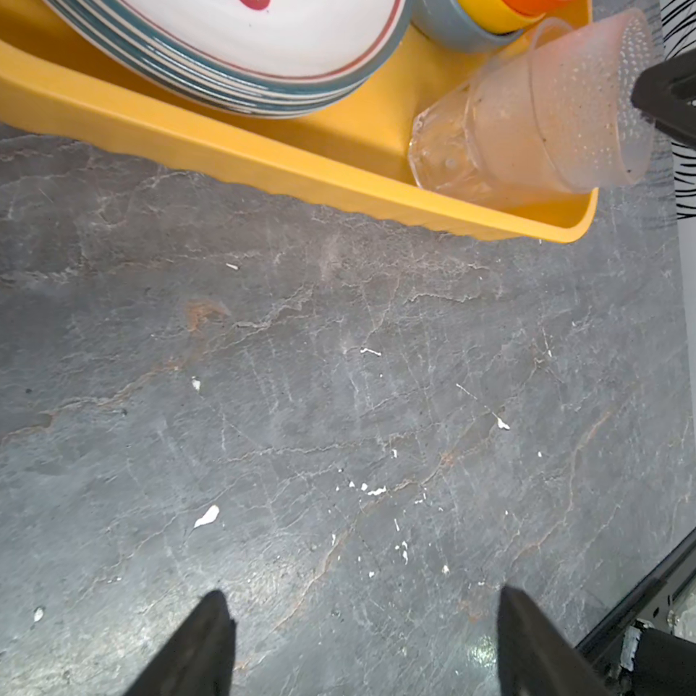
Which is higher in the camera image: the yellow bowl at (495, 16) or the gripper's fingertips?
the yellow bowl at (495, 16)
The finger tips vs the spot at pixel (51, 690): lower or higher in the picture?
higher
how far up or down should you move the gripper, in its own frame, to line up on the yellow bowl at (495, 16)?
11.5cm up
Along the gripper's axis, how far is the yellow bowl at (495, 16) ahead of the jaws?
25.6cm
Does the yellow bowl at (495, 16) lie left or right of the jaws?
right
